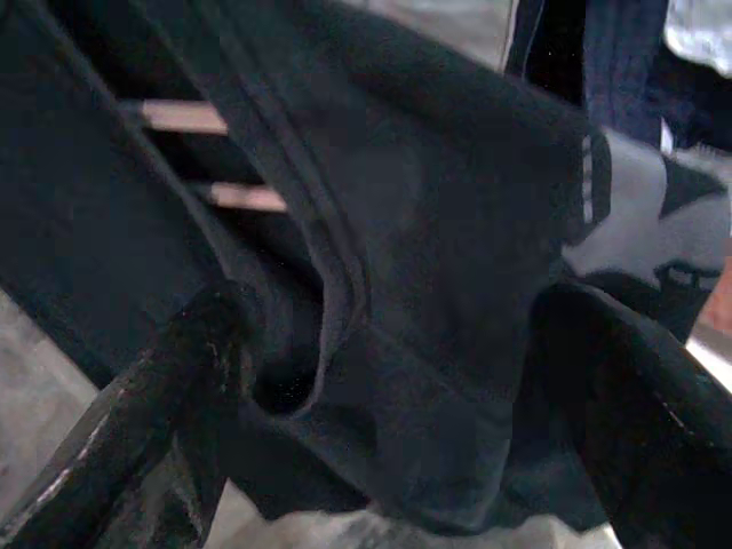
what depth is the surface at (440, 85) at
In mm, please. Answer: About 108 mm
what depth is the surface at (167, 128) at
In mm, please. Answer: About 128 mm
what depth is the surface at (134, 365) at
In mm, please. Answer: About 66 mm
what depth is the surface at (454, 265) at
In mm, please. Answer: About 136 mm
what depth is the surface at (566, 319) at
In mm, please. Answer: About 85 mm
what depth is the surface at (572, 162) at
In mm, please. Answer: About 113 mm
